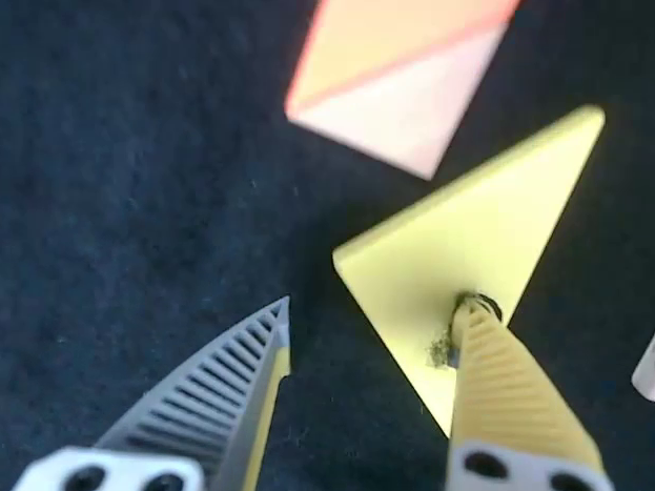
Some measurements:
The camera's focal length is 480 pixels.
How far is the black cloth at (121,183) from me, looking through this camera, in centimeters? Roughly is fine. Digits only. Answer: 11
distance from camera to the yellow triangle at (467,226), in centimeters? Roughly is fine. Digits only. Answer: 11
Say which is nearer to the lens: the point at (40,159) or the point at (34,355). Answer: point at (40,159)
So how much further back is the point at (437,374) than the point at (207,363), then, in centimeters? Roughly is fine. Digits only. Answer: 3
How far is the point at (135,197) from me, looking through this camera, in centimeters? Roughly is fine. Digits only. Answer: 11
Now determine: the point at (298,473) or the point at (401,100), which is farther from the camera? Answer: point at (298,473)
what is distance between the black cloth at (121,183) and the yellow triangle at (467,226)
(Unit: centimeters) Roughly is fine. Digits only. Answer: 8
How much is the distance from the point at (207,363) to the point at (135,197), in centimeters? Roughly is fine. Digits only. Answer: 4
